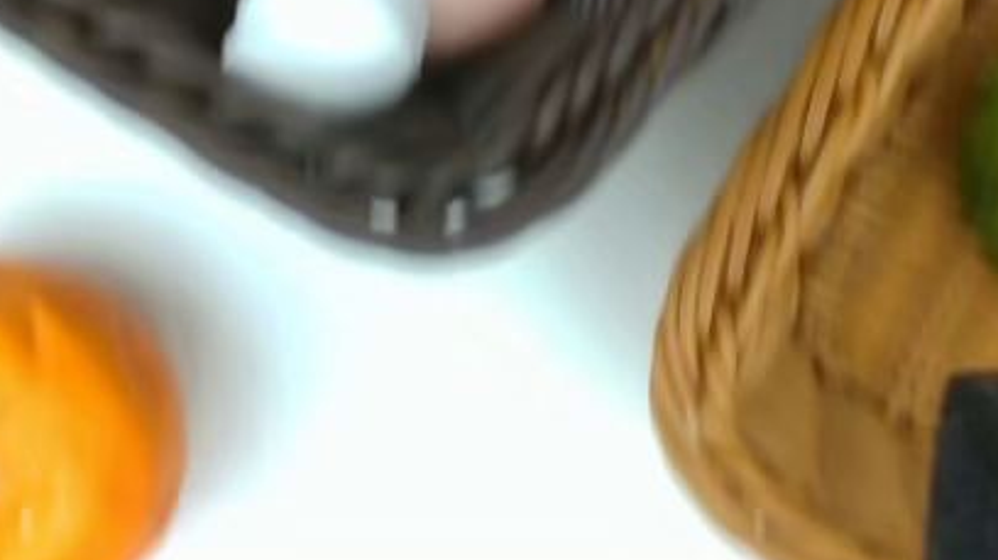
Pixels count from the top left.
The gap between the jaw tips and the tan basket at (830, 292) is about 8.1 in.
